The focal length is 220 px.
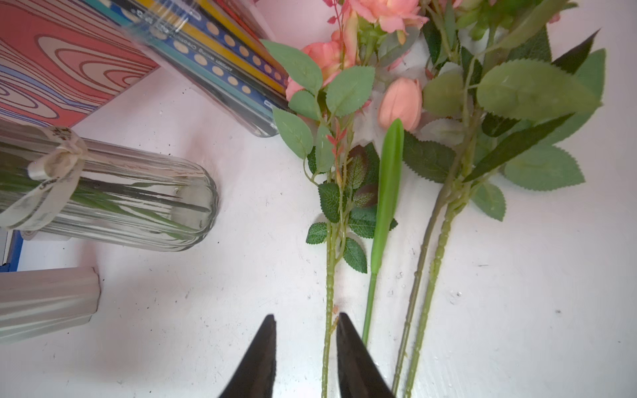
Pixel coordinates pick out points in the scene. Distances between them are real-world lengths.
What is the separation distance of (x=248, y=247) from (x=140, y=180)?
12.0 centimetres

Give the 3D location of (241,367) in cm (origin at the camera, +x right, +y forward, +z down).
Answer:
(-2.0, 6.7, 4.7)

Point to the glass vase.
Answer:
(137,197)

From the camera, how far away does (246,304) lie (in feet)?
0.79

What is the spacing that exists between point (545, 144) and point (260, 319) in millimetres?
271

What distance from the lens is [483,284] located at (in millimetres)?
165

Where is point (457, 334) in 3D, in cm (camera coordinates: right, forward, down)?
(11.2, 16.6, 9.5)

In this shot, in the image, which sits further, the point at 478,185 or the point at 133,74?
the point at 133,74

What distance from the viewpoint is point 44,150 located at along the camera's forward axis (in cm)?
15.1

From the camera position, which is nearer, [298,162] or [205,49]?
[205,49]

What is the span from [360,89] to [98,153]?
0.705ft

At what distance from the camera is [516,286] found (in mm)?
158

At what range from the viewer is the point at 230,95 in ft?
0.66

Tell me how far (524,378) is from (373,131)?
0.669ft

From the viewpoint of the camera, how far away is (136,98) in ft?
1.31

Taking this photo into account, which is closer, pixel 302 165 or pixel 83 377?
pixel 302 165

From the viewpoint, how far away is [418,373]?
0.563 feet

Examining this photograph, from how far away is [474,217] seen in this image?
0.571 feet
